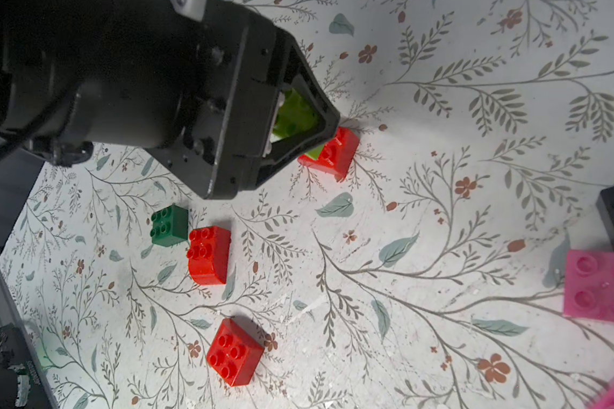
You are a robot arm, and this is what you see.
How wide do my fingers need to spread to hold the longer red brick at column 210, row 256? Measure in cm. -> 3.7 cm.
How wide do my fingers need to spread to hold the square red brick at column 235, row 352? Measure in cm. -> 4.1 cm.
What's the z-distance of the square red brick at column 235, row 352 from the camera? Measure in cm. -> 27.9 cm.
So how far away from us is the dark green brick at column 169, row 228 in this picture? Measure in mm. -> 358 mm.
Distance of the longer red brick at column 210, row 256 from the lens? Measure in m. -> 0.320 m.
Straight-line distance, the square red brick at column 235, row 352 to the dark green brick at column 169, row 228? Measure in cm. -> 14.9 cm.
